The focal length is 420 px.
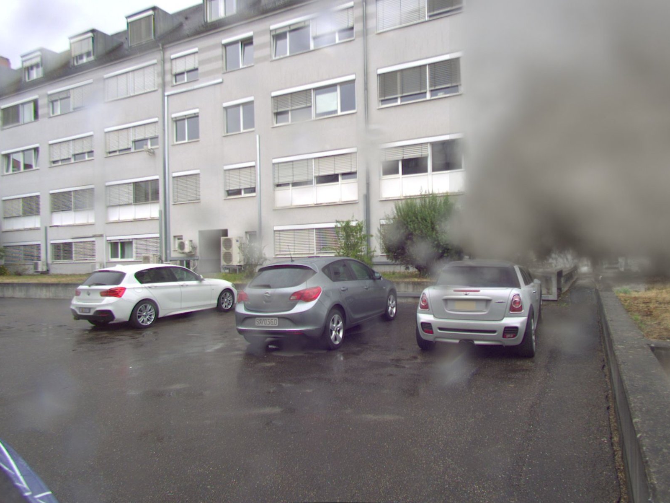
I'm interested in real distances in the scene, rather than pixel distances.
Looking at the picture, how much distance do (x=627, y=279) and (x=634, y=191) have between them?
6917 millimetres

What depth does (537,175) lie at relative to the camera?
48.3ft

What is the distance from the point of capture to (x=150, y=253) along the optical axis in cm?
2299

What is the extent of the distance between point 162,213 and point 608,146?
2036cm

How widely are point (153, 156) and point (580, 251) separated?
68.2 ft

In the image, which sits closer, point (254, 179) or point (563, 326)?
point (563, 326)

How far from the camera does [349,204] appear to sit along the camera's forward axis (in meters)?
17.8

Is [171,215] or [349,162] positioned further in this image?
[171,215]

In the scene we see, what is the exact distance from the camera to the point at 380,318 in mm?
9364

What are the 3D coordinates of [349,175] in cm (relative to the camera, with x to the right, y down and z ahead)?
(78, -383, 2168)

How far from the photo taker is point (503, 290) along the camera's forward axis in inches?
225

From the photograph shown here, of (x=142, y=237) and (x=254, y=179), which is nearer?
(x=254, y=179)

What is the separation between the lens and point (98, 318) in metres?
9.10

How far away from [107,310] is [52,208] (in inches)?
878

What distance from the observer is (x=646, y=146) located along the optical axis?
13.4 meters

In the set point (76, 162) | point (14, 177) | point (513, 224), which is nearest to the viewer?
point (513, 224)

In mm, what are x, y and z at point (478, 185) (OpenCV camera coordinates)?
(5418, -2427, 15743)

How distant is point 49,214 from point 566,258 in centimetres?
2899

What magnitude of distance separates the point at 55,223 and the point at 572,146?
28.7 meters

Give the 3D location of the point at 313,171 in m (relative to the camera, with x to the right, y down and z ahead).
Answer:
(-0.99, -3.48, 18.68)

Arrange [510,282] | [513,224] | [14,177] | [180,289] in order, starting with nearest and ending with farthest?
[510,282]
[180,289]
[513,224]
[14,177]

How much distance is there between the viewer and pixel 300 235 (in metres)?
19.0

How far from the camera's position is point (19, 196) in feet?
92.0
